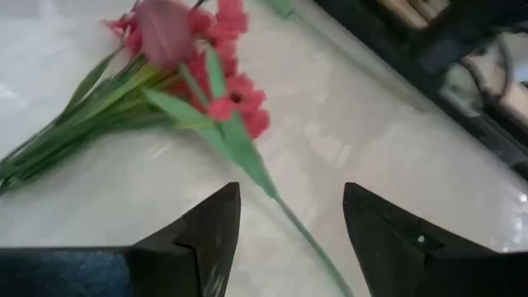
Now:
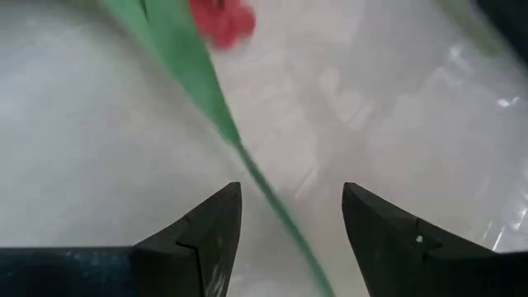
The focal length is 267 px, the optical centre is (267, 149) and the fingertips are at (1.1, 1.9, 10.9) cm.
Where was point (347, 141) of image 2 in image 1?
[335, 179]
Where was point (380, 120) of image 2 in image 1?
[357, 158]
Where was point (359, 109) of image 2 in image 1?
[340, 151]
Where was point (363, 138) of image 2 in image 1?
[347, 173]
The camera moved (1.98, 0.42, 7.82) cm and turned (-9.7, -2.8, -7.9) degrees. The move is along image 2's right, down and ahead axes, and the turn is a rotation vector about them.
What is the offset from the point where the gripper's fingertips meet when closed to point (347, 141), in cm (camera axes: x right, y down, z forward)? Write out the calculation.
In image 1: (335, 179)
Lens distortion: small
Corrected for the turn = (335, 179) rotated by (9.7, 2.8, 7.9) degrees = (347, 144)
Shift in y = 144 - 141 = 3 px, too small to triangulate
Depth ~ 16.2 cm
Right of the camera = (x - centre x) * depth / focal length = (347 - 267) * 16.2 / 267 = 4.9 cm
Down from the camera = (y - centre y) * depth / focal length = (141 - 149) * 16.2 / 267 = -0.5 cm
Offset = (right, down, depth) - fingertips = (4.9, -0.5, 16.2) - (1.1, 1.9, 10.9) = (3.8, -2.4, 5.3) cm
Is that point where the fingertips would close? no
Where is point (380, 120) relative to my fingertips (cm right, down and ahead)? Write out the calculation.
In image 1: (357, 158)
Lens distortion: small, but there's too little parallax to triangulate reliably
Depth ~ 17.4 cm
Right of the camera = (x - centre x) * depth / focal length = (380 - 267) * 17.4 / 267 = 7.4 cm
Down from the camera = (y - centre y) * depth / focal length = (120 - 149) * 17.4 / 267 = -1.9 cm
Offset = (right, down, depth) - fingertips = (7.4, -1.9, 17.4) - (1.1, 1.9, 10.9) = (6.3, -3.8, 6.5) cm
Is that point where the fingertips would close? no
